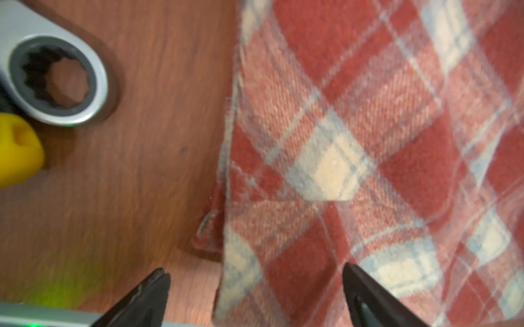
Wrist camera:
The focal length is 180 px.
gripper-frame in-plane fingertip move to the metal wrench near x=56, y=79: Left 9 centimetres, up 8 centimetres
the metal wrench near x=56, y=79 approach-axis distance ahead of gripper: 3 centimetres
